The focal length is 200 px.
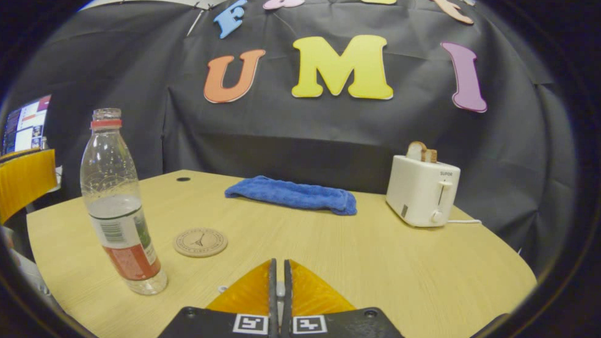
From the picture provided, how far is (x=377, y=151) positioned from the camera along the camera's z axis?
0.591 meters

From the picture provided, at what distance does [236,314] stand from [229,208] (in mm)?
397

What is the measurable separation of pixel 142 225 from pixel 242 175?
2.117 ft

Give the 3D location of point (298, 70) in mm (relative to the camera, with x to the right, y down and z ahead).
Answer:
(0, -434, 668)

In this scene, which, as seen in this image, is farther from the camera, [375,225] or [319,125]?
[319,125]

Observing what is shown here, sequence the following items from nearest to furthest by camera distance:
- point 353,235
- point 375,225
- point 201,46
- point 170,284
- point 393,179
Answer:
1. point 170,284
2. point 353,235
3. point 375,225
4. point 393,179
5. point 201,46

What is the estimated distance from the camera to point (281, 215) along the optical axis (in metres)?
0.422

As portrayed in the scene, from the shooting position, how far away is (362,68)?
1.888 feet

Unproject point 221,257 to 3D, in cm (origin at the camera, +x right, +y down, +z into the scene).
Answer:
(-11.2, 14.4, 23.7)

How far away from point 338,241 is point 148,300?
31.1cm

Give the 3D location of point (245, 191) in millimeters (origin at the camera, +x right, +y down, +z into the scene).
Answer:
(-150, 70, 512)

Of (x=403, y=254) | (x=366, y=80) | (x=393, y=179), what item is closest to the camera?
(x=403, y=254)

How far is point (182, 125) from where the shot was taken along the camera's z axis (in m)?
0.867

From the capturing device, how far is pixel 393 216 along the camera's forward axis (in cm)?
44.5

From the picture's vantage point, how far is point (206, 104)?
811 mm

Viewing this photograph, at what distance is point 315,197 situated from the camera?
51.4 centimetres

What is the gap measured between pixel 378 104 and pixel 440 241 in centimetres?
49.1

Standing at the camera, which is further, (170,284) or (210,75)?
(210,75)

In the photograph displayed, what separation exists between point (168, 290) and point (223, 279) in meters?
0.074

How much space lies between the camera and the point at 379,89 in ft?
1.852

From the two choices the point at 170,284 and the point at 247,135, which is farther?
the point at 247,135

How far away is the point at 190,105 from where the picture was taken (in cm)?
82.7

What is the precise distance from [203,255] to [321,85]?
26.45 inches
